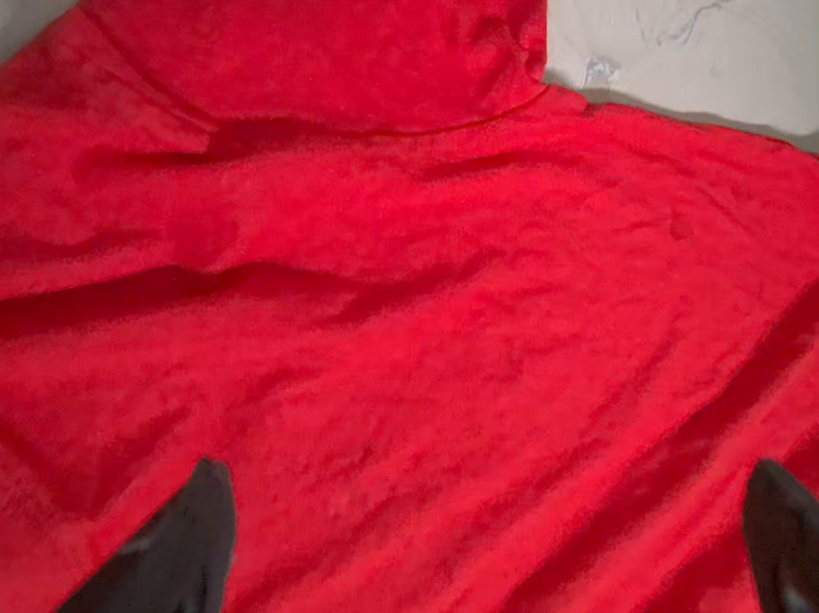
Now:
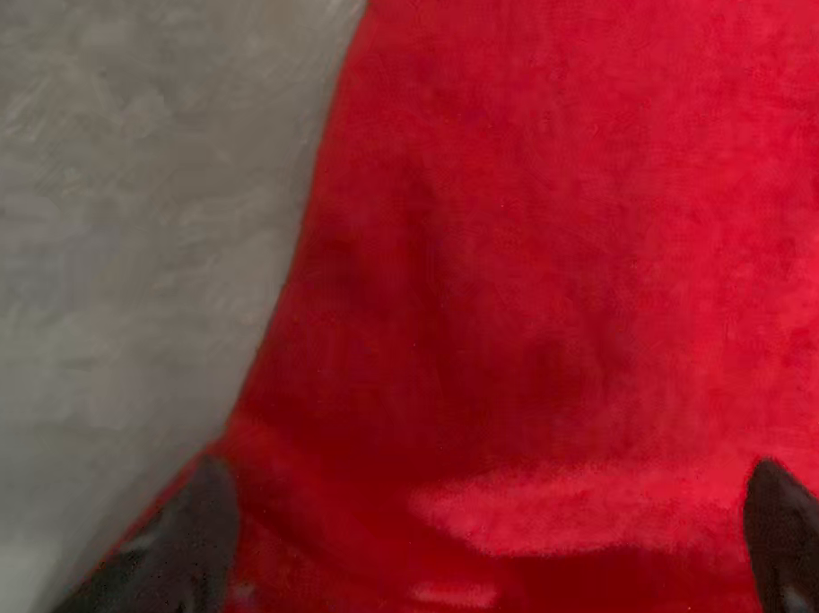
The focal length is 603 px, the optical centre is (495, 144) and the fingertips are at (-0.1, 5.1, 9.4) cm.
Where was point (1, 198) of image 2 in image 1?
out of view
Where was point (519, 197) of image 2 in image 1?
out of view
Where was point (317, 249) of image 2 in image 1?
out of view
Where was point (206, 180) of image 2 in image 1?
out of view
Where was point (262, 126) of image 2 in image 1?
out of view
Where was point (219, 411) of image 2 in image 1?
[54, 27]
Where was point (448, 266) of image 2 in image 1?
out of view
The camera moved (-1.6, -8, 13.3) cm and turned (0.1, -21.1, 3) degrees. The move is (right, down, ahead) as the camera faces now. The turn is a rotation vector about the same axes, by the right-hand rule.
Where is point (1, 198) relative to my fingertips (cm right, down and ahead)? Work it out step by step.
Same point in image 1: out of view, so can't triangulate
Estimated depth ~ 11.8 cm
Right of the camera = (x - centre x) * depth / focal length = (1 - 495) * 11.8 / 603 = -9.7 cm
Down from the camera = (y - centre y) * depth / focal length = (198 - 144) * 11.8 / 603 = 1.1 cm
From the fingertips = (right, down, depth) - fingertips = (-9.7, 1.1, 11.8) - (-0.1, 5.1, 9.4) = (-9.6, -4.0, 2.4) cm
If I closed now, would that point be between the fingertips? no
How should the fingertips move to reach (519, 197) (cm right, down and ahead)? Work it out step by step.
Same point in image 1: out of view, so can't triangulate
Estimated depth ~ 12.5 cm
Right of the camera = (x - centre x) * depth / focal length = (519 - 495) * 12.5 / 603 = 0.5 cm
Down from the camera = (y - centre y) * depth / focal length = (197 - 144) * 12.5 / 603 = 1.1 cm
From the fingertips = (right, down, depth) - fingertips = (0.5, 1.1, 12.5) - (-0.1, 5.1, 9.4) = (0.6, -4.0, 3.1) cm
If I closed now, would that point be between the fingertips? no
